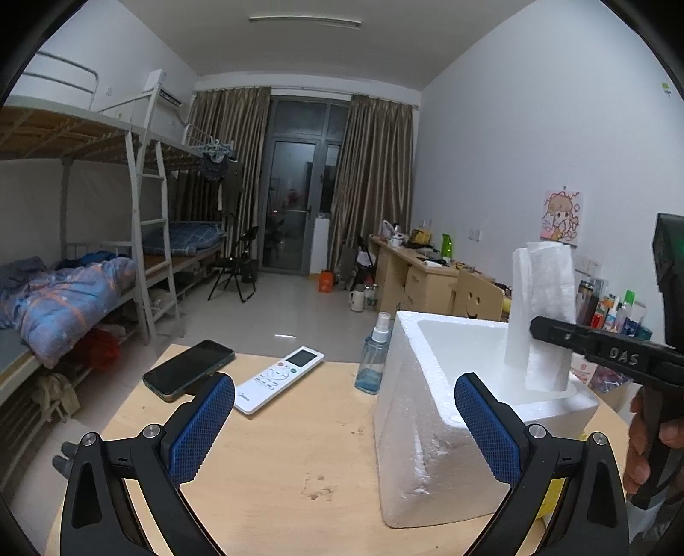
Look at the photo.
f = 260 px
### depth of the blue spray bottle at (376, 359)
Estimated at 37.9 centimetres.

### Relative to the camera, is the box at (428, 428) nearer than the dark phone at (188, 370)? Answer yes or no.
yes

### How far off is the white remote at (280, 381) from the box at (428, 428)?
Around 26.1 centimetres.

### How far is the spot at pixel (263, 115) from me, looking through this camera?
Estimated at 282.7 centimetres.

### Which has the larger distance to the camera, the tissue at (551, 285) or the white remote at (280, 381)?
Probably the white remote.

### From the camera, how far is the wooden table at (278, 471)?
23.3 centimetres, roughly.

